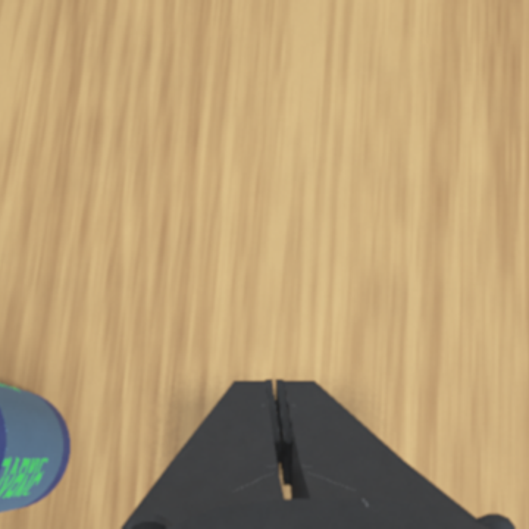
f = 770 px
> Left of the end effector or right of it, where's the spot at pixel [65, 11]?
Left.
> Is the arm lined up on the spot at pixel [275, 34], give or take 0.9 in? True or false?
False.
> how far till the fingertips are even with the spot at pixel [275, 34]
Around 12.2 in.
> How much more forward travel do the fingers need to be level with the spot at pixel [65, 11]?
Around 12.9 in.
